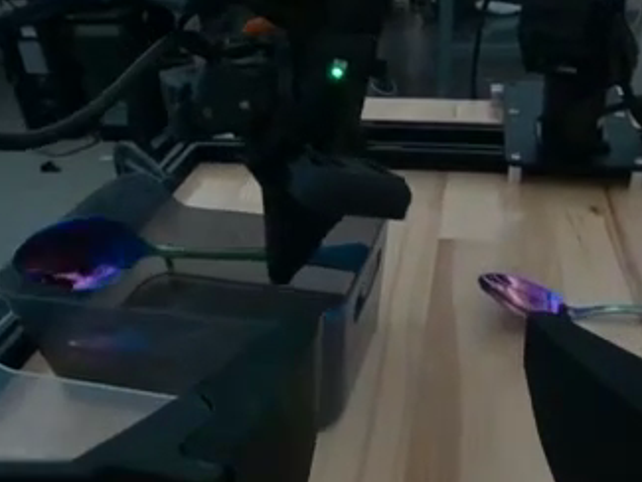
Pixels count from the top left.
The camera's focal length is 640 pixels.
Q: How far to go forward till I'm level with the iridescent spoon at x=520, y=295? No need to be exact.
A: Around 28 cm
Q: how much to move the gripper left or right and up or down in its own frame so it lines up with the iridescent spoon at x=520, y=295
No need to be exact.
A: 8 cm right / 12 cm down
